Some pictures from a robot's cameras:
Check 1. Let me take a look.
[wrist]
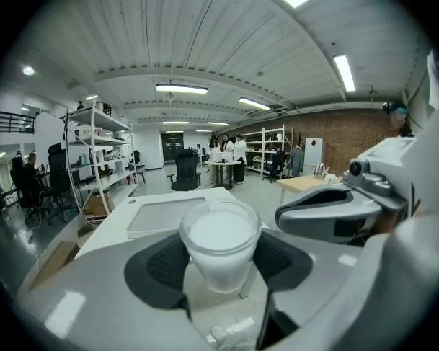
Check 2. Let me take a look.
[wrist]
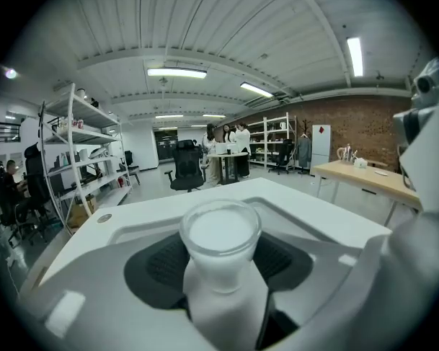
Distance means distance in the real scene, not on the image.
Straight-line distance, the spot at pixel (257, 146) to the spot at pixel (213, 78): 2.67 metres.
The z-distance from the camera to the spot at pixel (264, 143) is 3.37 metres.
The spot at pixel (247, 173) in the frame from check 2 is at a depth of 2.71 metres.
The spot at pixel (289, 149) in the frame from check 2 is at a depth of 2.41 metres.
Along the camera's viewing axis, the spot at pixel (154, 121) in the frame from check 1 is 3.93 metres out.
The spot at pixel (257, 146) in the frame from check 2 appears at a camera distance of 3.87 metres.
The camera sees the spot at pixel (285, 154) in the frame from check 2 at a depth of 2.45 metres.
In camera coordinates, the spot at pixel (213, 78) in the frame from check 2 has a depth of 2.06 metres.
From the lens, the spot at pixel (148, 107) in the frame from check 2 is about 2.99 metres away.
